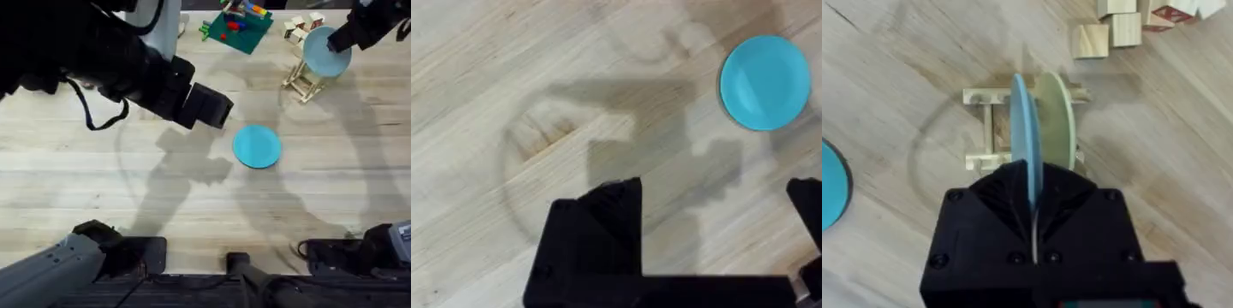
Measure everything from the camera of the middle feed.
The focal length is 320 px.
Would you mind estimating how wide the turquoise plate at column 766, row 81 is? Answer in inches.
5 inches.
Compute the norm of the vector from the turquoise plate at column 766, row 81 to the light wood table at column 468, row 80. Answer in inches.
14 inches.
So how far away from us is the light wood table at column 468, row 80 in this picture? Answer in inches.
14 inches.
